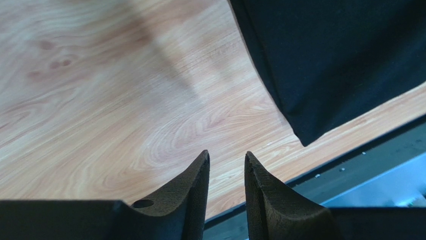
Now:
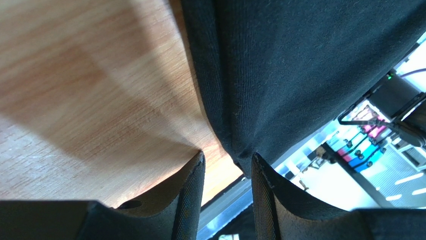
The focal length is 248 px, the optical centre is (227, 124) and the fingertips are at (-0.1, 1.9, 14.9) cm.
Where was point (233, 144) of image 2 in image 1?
[283, 109]
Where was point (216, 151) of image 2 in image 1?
[273, 114]
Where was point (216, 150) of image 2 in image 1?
[272, 113]
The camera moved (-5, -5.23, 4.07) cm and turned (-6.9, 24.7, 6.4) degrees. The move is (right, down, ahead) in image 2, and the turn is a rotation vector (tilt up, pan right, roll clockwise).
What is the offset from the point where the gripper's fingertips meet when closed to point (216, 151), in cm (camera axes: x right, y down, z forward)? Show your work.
Same point in image 1: (273, 114)
Lens distortion: small
Without the rotation = (273, 114) rotated by (6.9, -24.7, -6.4) degrees = (161, 84)
Parallax in y = 84 − 151 = -67 px
Pixels from centre = 84 − 124 = -40 px
Depth = (focal length × move down − pixels from centre × move ahead) / parallax = (248 × (-5.23) − (-40) × 4.07) / (-67) = (-1297.04 − (-162.8)) / (-67) = -1134.24 / (-67) = 16.9 cm
Right of the camera = (x − centre x) × depth / focal length = (216 − 227) × 16.9 / 248 = -0.7 cm
Down from the camera = (y − centre y) × depth / focal length = (151 − 124) × 16.9 / 248 = 1.8 cm
Offset = (right, down, depth) − fingertips = (-0.7, 1.8, 16.9) − (-0.1, 1.9, 14.9) = (-0.6, -0.1, 2.0) cm
Would the fingertips close on that exact spot? maybe
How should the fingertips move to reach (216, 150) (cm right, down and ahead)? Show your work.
Same point in image 1: (272, 113)
Lens distortion: small
Without the rotation = (272, 113) rotated by (6.9, -24.7, -6.4) degrees = (160, 83)
Parallax in y = 83 − 150 = -67 px
Pixels from centre = 83 − 124 = -41 px
Depth = (focal length × move down − pixels from centre × move ahead) / parallax = (248 × (-5.23) − (-41) × 4.07) / (-67) = (-1297.04 − (-166.87)) / (-67) = -1130.17 / (-67) = 16.9 cm
Right of the camera = (x − centre x) × depth / focal length = (216 − 227) × 16.9 / 248 = -0.7 cm
Down from the camera = (y − centre y) × depth / focal length = (150 − 124) × 16.9 / 248 = 1.8 cm
Offset = (right, down, depth) − fingertips = (-0.7, 1.8, 16.9) − (-0.1, 1.9, 14.9) = (-0.6, -0.1, 2.0) cm
Would the fingertips close on that exact spot? maybe
